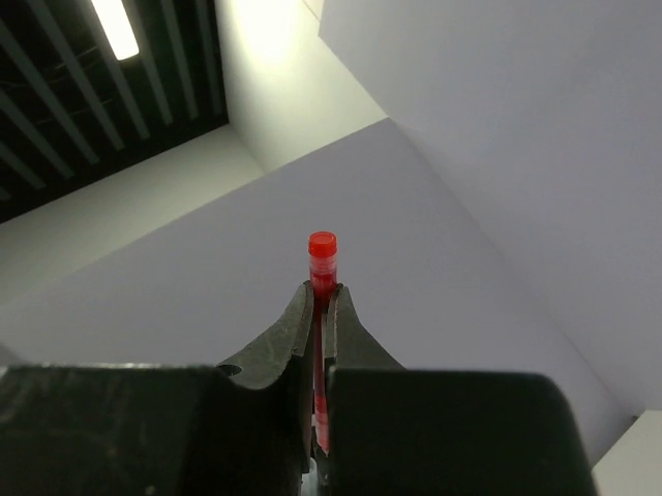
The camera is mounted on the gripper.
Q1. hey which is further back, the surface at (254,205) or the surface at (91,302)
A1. The surface at (254,205)

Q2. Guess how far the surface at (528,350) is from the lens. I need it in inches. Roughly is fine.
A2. Around 35 inches

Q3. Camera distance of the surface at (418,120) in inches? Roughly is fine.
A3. Around 39 inches

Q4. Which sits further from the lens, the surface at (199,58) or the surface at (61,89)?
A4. The surface at (199,58)

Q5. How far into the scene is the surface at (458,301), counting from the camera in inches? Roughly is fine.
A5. Around 35 inches

